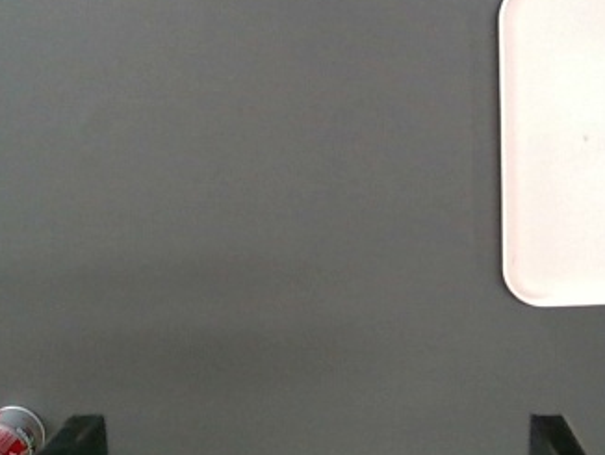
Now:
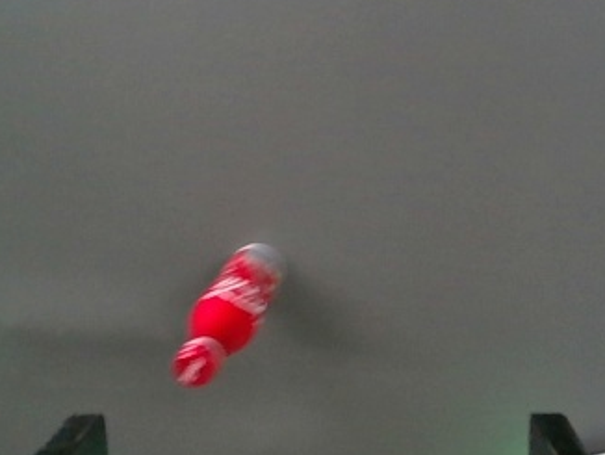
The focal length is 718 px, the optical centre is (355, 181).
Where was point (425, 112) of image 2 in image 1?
[160, 263]
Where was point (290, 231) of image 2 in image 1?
[43, 390]
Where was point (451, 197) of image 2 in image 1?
[199, 345]
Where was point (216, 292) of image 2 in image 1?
out of view
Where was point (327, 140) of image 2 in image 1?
[66, 297]
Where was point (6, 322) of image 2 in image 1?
out of view
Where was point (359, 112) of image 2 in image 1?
[93, 268]
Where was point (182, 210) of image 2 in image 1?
out of view
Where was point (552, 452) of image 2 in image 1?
on the gripper
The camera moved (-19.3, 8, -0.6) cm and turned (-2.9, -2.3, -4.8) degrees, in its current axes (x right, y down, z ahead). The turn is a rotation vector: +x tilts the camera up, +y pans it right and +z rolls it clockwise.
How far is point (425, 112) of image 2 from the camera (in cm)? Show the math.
In image 1: (160, 263)
Lens distortion: small
Corrected for the turn = (160, 263) rotated by (2.9, 2.3, 4.8) degrees = (187, 211)
Disparity in x = 187 - 425 = -238 px
Pixels from centre = 187 - 355 = -168 px
Depth = (focal length · move right - pixels from centre · move ahead) / disparity = (718 · (-19.3) - (-168) · (-0.6)) / (-238) = (-13857.4 - 100.8) / (-238) = -13958.2 / (-238) = 58.6 cm
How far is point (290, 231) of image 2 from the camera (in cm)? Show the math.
In image 1: (43, 390)
Lens distortion: small
Corrected for the turn = (43, 390) rotated by (2.9, 2.3, 4.8) degrees = (66, 323)
Disparity in x = 66 - 290 = -224 px
Pixels from centre = 66 - 355 = -289 px
Depth = (focal length · move right - pixels from centre · move ahead) / disparity = (718 · (-19.3) - (-289) · (-0.6)) / (-224) = (-13857.4 - 173.4) / (-224) = -14030.8 / (-224) = 62.6 cm
